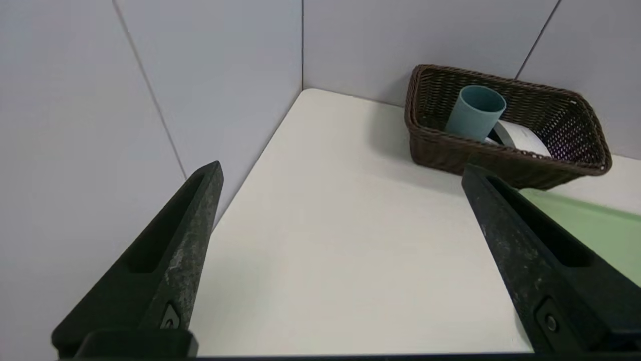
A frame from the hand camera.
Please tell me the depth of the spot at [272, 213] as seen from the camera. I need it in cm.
48.8 centimeters
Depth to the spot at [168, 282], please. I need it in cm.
7.3 centimeters
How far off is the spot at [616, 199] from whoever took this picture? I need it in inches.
20.7 inches
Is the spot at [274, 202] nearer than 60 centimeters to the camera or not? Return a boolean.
true
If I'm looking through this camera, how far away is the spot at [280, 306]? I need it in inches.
15.6 inches
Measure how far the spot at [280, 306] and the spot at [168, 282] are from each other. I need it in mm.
349 millimeters
